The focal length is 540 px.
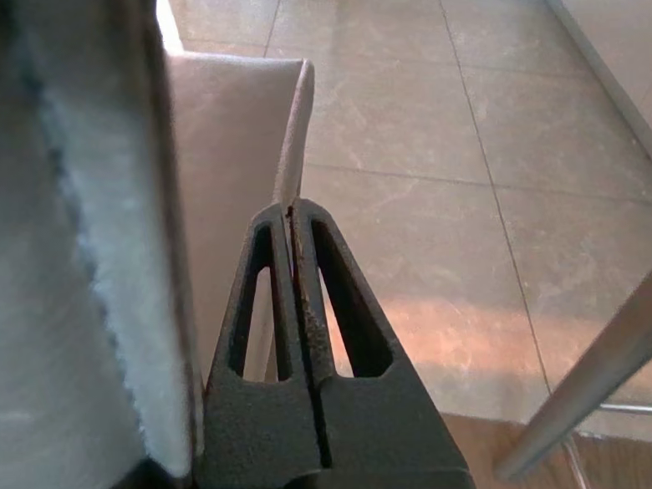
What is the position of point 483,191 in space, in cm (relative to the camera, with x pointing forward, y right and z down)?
(134.5, 36.9, -12.8)

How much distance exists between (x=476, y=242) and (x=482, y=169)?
26.7 centimetres

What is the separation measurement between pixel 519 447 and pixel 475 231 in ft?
1.74

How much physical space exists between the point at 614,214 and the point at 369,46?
90.5 centimetres

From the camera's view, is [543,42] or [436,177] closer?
[436,177]

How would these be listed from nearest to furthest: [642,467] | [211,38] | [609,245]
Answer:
[642,467], [609,245], [211,38]

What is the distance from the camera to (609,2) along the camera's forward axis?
182.9 cm

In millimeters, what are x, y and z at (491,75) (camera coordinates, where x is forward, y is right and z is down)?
(1729, 502, -519)

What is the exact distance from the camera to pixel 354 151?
55.09 inches

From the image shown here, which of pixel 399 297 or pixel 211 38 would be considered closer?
pixel 399 297

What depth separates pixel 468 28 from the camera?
6.391 feet

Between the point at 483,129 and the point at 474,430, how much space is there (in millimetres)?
891

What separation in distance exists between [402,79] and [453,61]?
22.2 cm

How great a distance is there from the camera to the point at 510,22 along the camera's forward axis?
2005 mm

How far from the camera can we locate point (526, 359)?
1.02 m

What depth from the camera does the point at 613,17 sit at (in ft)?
5.88

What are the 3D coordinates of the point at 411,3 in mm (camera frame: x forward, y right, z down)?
(2060, 314, -900)

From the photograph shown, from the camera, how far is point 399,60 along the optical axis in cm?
175.0

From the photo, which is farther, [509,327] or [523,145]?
[523,145]

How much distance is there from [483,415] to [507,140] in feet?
2.73

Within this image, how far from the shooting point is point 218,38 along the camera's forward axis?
176.3 cm

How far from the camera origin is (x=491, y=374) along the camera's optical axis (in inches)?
38.73

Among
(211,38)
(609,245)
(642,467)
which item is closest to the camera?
(642,467)
